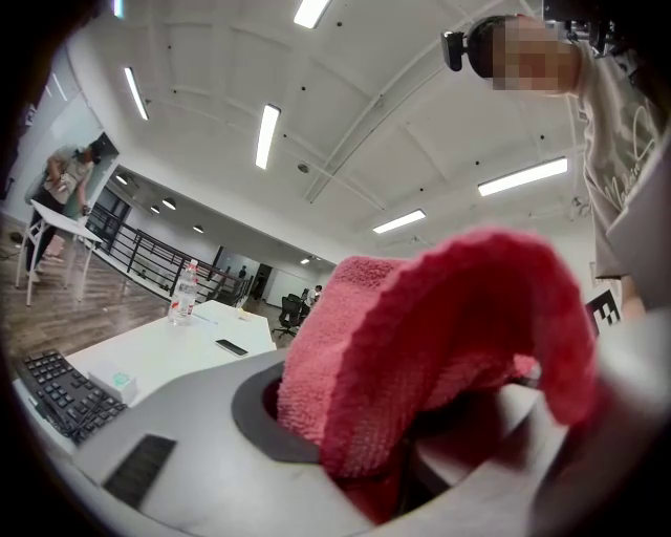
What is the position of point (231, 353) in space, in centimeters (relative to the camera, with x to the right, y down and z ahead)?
(-46.7, 37.0, 48.8)

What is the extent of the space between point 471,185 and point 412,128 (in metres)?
1.18

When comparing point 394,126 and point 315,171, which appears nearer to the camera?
point 394,126

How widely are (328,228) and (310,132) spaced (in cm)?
223.6

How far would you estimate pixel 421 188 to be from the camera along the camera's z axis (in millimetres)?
2579

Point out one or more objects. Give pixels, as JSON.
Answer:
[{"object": "fuzzy pink terry cloth", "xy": [419, 337]}]

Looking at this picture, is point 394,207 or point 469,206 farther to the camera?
point 394,207

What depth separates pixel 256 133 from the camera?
2274 mm

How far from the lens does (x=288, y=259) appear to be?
5058mm

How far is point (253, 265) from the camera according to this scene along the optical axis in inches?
198.26

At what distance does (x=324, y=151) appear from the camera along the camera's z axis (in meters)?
2.50

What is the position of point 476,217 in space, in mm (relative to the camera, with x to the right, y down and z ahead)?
(2399, -820, 2425)

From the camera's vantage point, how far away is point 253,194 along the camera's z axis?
3044 millimetres

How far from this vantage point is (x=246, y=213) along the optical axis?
296.8cm

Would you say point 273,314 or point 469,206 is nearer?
point 469,206

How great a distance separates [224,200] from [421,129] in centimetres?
379.0

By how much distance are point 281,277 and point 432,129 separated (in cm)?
521.7

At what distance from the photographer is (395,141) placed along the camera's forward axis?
194.3cm
